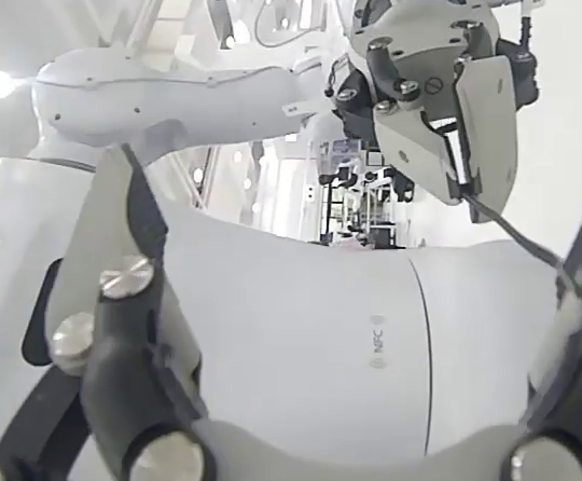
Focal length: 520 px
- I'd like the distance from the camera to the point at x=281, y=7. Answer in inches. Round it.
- 234 inches.
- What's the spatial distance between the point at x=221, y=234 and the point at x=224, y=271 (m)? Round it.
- 0.04 metres.
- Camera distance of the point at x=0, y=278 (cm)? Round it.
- 36 centimetres.
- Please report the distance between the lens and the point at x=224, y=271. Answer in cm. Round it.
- 44 centimetres.
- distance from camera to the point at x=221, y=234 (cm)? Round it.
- 47 centimetres.
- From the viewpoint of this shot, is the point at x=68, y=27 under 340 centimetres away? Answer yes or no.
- No.
